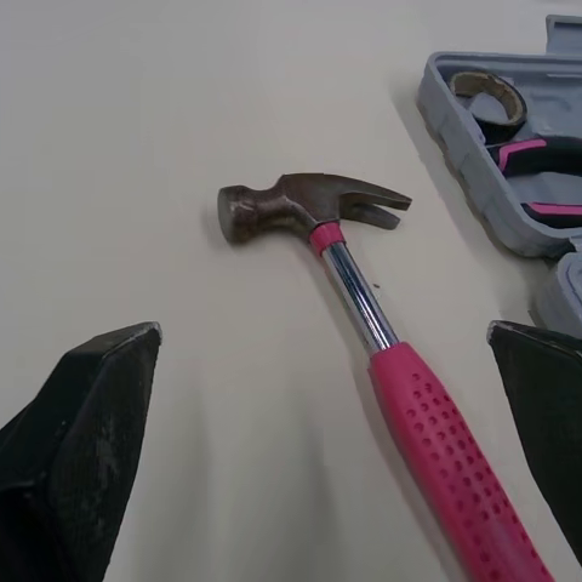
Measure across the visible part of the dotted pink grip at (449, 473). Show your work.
Physical span ≈ 2.1 cm
Endpoints: (422, 489), (483, 455)
Apparent span = √((483 - 422)² + (489 - 455)²) = 70 px
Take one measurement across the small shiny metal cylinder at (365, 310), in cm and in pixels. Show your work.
Physical span ≈ 4.3 cm
Endpoints: (332, 244), (384, 348)
Apparent span = √((384 - 332)² + (348 - 244)²) = 116 px
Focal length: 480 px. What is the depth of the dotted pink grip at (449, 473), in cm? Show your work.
Depth = focal length × physical span / apparent span = 480 × 2.1 / 70 = 14.4 cm
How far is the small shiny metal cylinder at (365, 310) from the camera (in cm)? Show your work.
Depth = focal length × physical span / apparent span = 480 × 4.3 / 116 = 17.8 cm
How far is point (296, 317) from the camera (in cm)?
16.8
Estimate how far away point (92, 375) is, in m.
0.069
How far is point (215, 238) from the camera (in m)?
0.179
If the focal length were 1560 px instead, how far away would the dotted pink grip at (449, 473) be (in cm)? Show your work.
Depth = focal length × physical span / apparent span = 1560 × 2.1 / 70 = 46.8 cm
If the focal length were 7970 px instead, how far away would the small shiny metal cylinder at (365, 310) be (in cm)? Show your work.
Depth = focal length × physical span / apparent span = 7970 × 4.3 / 116 = 295.4 cm
